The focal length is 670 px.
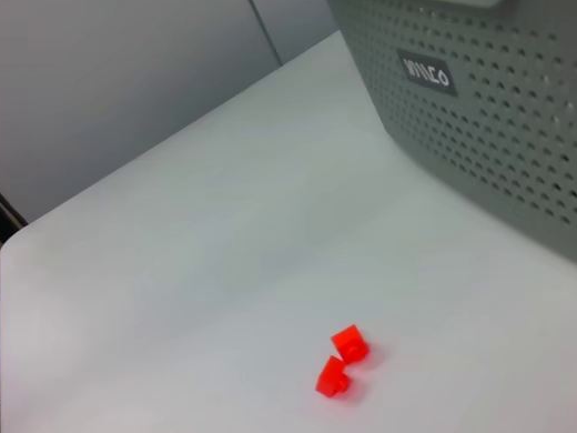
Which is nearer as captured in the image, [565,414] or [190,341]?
[565,414]

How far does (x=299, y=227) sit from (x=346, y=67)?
9.85 inches

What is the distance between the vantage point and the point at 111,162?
86.9 cm

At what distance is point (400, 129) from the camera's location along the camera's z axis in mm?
475

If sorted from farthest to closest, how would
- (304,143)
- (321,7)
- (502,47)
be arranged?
(321,7)
(304,143)
(502,47)

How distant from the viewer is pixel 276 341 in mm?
414

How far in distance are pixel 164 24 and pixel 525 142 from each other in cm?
59.0

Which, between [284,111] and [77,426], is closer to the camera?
[77,426]

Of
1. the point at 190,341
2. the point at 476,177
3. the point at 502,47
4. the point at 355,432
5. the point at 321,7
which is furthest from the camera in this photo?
the point at 321,7

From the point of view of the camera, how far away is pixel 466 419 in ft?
1.036

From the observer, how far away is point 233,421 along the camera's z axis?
1.243ft

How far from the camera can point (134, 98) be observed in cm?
84.1

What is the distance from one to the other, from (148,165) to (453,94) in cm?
43.3

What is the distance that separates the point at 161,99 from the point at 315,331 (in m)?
0.526

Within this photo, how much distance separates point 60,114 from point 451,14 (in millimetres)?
627

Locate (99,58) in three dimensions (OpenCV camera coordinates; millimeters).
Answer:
(-227, -190, 809)

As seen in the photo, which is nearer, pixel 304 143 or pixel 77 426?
pixel 77 426

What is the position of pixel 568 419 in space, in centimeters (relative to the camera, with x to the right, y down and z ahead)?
(12.1, 8.7, 29.4)

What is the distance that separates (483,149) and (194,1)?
1.792 feet

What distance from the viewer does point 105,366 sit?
473 mm

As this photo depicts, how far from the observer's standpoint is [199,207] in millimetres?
592

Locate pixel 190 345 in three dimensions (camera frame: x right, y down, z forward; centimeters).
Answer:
(-6.6, 8.6, 44.9)

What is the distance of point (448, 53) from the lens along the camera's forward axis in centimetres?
33.3
